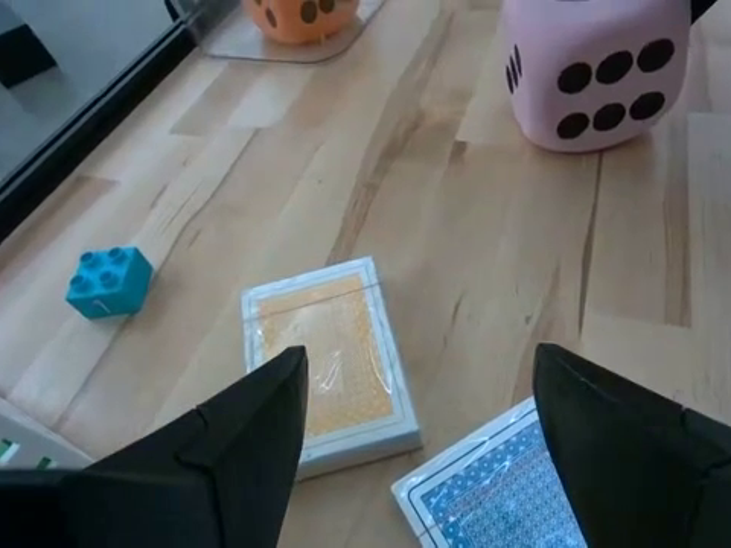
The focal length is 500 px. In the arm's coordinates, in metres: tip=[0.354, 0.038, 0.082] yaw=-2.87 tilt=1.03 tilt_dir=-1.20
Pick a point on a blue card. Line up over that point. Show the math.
Blue card: pixel (497, 487)
Going straight down, the gripper lands at: (445, 475)
Offset right in the picture ≈ 0.017 m
Offset up in the picture ≈ -0.005 m
Picture right, in the arm's axes = (cos(yaw), sin(yaw)) = (cos(-2.87), sin(-2.87)) = (-0.963, -0.268)
Picture up, in the arm's axes = (-sin(yaw), cos(yaw)) = (0.268, -0.963)
Move = offset right · picture right + offset up · picture up = 0.017 · (-0.963, -0.268) + (-0.005) · (0.268, -0.963) = (-0.018, 0.000) m
Target = tip + move = (0.354, 0.038) + (-0.018, 0.000) = (0.336, 0.038) m
Distance to move = √((-0.018)² + 0.000²) = 0.018 m
Lined up to begin with (within 0.02 m)? 0.018 < 0.02, so yes
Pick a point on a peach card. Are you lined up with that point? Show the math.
Peach card: pixel (331, 366)
Going straight down, the gripper lands at: (445, 475)
Offset right in the picture ≈ -0.044 m
Offset up in the picture ≈ 0.047 m
Picture right, in the arm's axes = (cos(yaw), sin(yaw)) = (cos(-2.87), sin(-2.87)) = (-0.963, -0.268)
Picture up, in the arm's axes = (-sin(yaw), cos(yaw)) = (0.268, -0.963)
Move = offset right · picture right + offset up · picture up = -0.044 · (-0.963, -0.268) + 0.047 · (0.268, -0.963) = (0.055, -0.033) m
Target = tip + move = (0.354, 0.038) + (0.055, -0.033) = (0.409, 0.005) m
Distance to move = √(0.055² + (-0.033)²) = 0.064 m
Lined up (within 0.02 m)? 0.064 ≥ 0.02, so no
